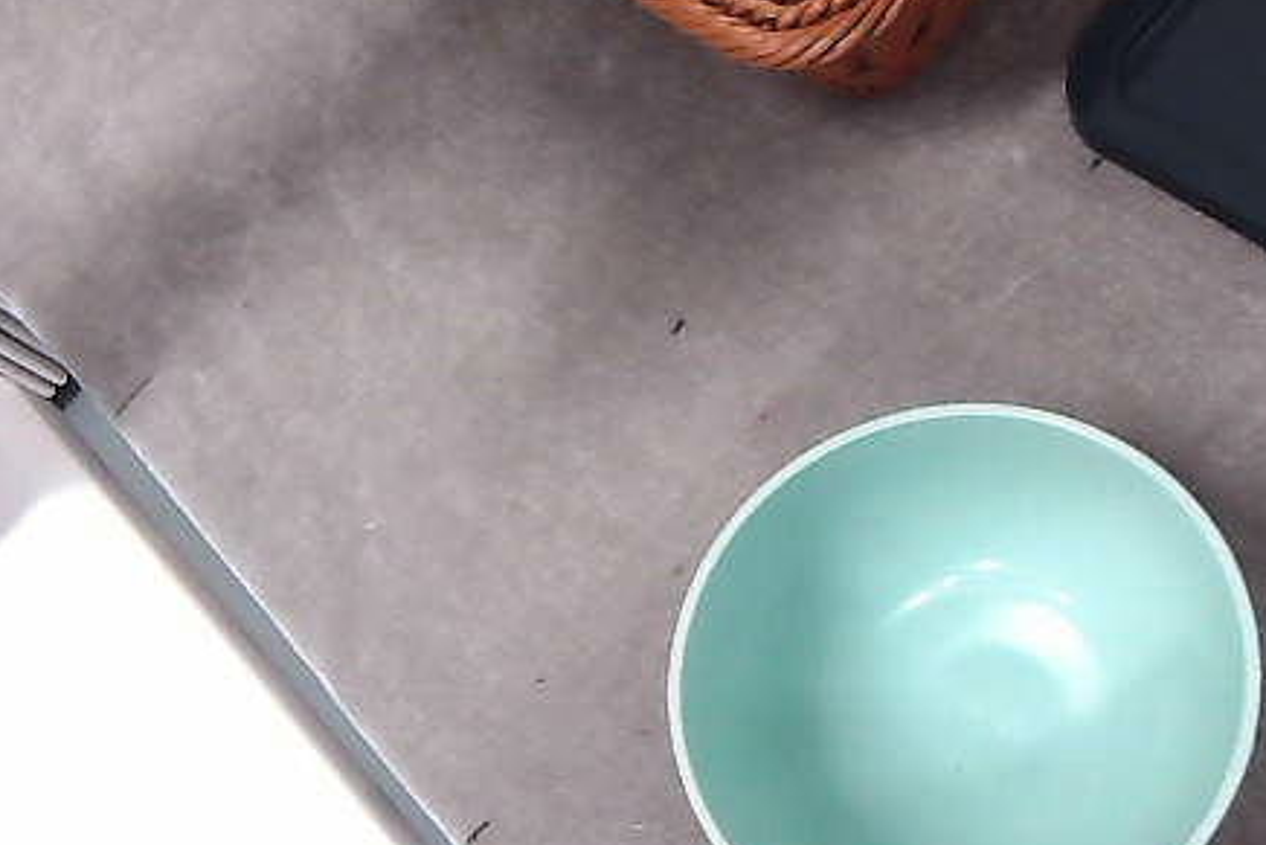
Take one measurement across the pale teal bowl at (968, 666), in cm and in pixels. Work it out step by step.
True span ≈ 12.3 cm
Opposite edges: (672, 682), (1258, 682)
Span in pixels = 1258 - 672 = 586 px
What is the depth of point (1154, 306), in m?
0.331
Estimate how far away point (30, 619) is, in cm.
45.1
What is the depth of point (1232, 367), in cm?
31.9
